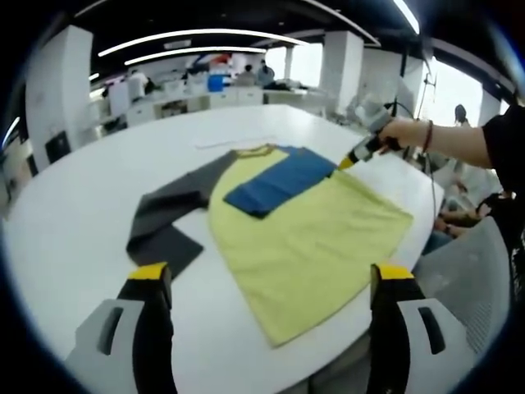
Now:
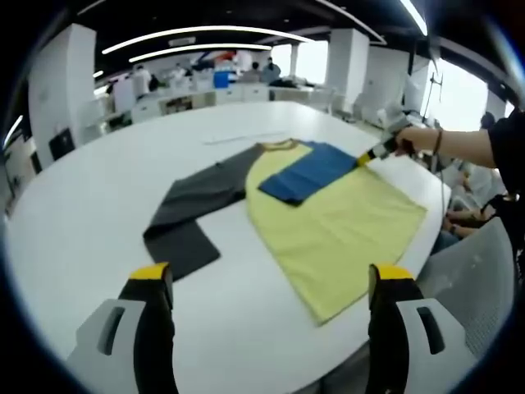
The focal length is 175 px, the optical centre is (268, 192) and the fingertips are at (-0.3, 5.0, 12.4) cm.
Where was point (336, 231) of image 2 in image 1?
[305, 245]
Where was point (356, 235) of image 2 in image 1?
[327, 250]
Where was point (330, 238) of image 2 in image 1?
[296, 254]
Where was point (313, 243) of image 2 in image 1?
[277, 259]
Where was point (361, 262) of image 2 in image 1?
[331, 280]
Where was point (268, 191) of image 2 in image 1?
[233, 203]
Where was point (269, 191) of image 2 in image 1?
[234, 203]
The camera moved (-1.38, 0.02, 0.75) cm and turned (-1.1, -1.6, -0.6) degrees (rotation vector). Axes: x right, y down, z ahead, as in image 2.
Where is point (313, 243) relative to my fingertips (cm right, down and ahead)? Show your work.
Match in image 1: (277, 259)
Lens distortion: too large to triangulate
Estimated depth ≈ 23.8 cm
Right of the camera ≈ 6.5 cm
Down from the camera ≈ 7.3 cm
From the fingertips = (right, down, depth) - fingertips = (6.5, 7.3, 23.8) - (-0.3, 5.0, 12.4) = (6.8, 2.3, 11.4) cm
Between the fingers? no
